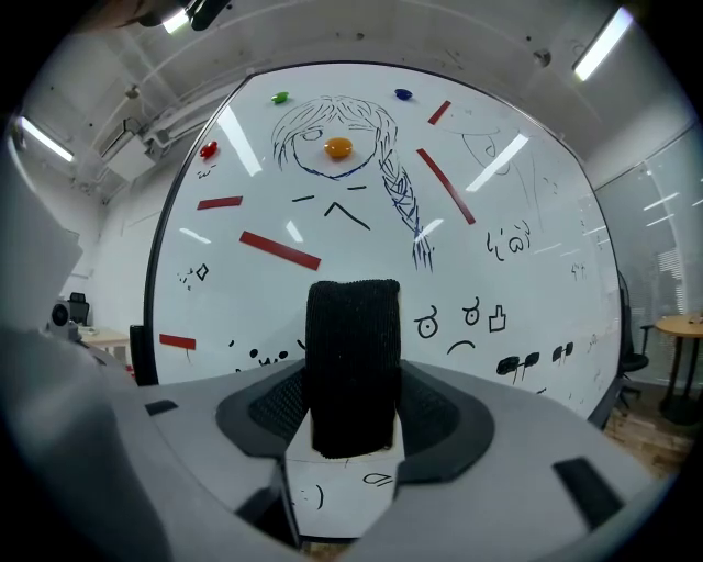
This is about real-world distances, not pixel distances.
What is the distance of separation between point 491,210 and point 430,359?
0.177 metres

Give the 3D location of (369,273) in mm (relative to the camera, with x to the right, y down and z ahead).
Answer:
(13, -4, 133)

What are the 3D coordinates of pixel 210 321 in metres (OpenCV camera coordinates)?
(-0.130, 0.038, 0.121)

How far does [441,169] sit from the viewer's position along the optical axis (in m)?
0.155

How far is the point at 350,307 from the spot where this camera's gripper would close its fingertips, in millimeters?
40

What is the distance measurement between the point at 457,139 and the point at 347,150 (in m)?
0.166

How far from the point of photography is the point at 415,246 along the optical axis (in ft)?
0.453

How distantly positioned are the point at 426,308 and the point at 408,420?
84mm

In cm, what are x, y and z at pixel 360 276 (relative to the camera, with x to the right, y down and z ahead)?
(0.6, -0.3, 13.2)

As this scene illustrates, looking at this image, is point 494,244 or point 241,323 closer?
point 241,323

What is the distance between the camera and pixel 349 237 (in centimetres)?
13.7

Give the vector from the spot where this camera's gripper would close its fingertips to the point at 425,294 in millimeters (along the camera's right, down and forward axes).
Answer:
(67, -40, 25)

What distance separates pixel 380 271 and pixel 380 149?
0.460 ft

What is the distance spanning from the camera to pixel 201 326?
0.392 feet

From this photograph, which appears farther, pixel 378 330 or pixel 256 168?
pixel 256 168

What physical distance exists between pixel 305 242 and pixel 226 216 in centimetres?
9.3

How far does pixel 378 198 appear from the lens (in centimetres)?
14.4

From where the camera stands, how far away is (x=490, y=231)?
145 mm

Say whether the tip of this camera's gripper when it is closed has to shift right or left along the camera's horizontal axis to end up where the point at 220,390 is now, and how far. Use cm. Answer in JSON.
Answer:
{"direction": "left", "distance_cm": 4.7}

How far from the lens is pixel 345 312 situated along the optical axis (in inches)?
3.63

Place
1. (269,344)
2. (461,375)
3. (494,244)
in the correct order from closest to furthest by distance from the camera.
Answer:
1. (461,375)
2. (269,344)
3. (494,244)

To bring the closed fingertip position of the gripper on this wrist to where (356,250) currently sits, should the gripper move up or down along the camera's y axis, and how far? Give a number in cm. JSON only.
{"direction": "up", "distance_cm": 7.7}

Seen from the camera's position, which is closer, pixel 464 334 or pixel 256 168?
pixel 464 334

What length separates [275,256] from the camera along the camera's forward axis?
5.21 inches

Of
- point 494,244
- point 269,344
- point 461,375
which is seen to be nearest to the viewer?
point 461,375

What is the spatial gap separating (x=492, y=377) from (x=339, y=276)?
7.03 inches

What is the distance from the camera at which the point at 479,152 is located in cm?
16.7
